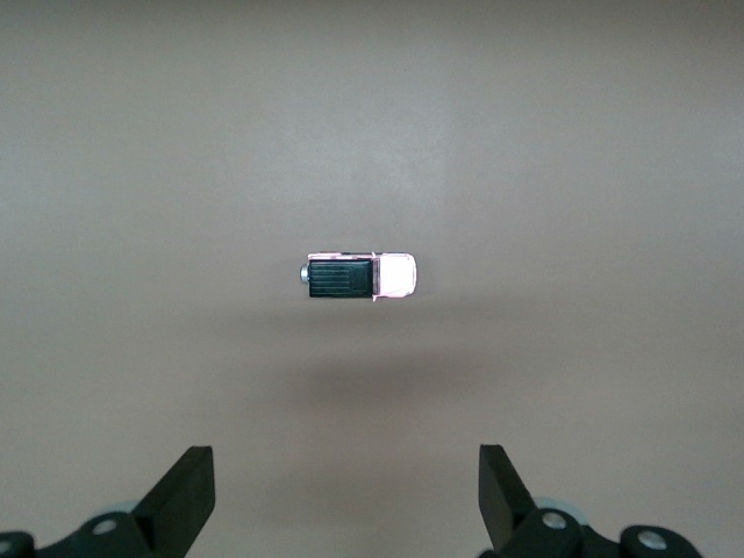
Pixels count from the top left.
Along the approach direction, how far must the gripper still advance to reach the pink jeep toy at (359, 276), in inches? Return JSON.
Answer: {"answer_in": 13.3}
